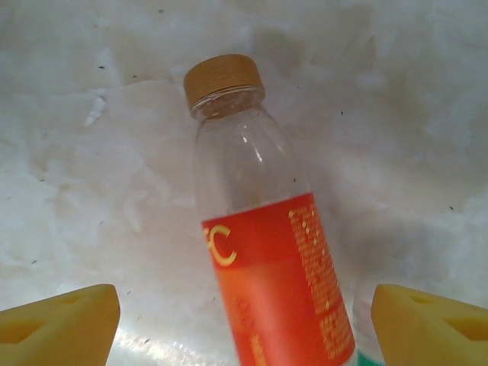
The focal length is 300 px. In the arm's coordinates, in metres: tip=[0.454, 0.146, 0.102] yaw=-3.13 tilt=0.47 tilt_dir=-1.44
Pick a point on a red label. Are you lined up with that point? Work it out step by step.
Red label: pixel (284, 301)
Where the gripper would land: (249, 271)
Gap right in the image ≈ 0.014 m
Gap up in the image ≈ -0.011 m
Image right, in the arm's axes = (cos(yaw), sin(yaw)) = (cos(-3.13), sin(-3.13)) = (-1.000, -0.012)
Image up, in the arm's axes = (-sin(yaw), cos(yaw)) = (0.012, -1.000)
Move = gap right × image right + gap up × image up = 0.014 × (-1.000, -0.012) + (-0.011) × (0.012, -1.000) = (-0.014, 0.011) m
Target = tip + move = (0.454, 0.146) + (-0.014, 0.011) = (0.440, 0.157) m
Length of the move = √((-0.014)² + 0.011²) = 0.018 m
Lined up (within 0.02 m)? 0.018 < 0.02, so yes
